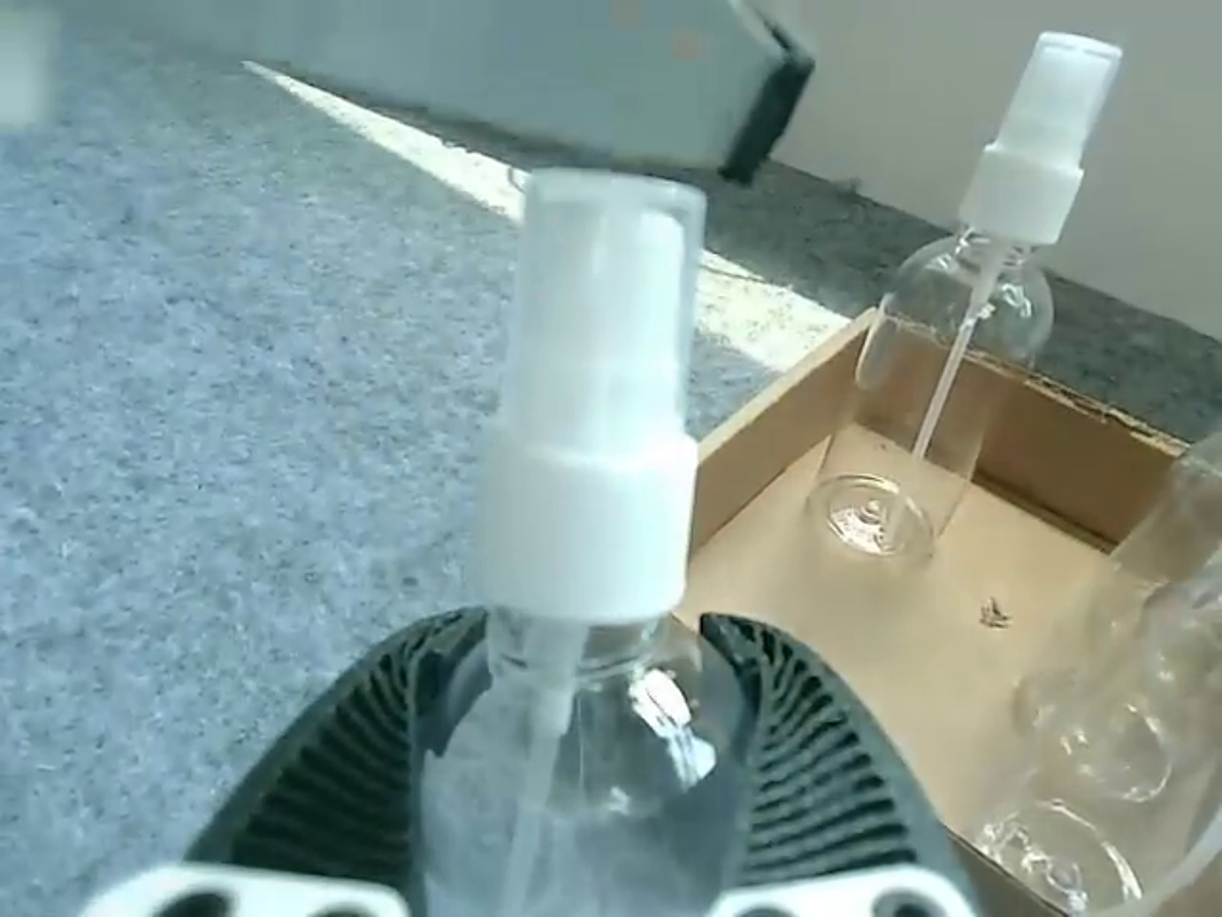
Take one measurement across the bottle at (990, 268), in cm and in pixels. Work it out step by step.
True size ≈ 14.3 cm
Edges: (845, 543), (1110, 45)
Size in the image = √((1110 - 845)² + (543 - 45)²) = 564 px
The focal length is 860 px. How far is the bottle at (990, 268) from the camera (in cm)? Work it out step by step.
Distance from the camera = focal length · true size / size in the image = 860 · 14.3 / 564 = 21.8 cm
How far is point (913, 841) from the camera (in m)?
0.080
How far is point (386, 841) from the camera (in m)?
0.084
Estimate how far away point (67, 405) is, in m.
0.276
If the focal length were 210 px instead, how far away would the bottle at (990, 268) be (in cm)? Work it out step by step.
Distance from the camera = focal length · true size / size in the image = 210 · 14.3 / 564 = 5.3 cm
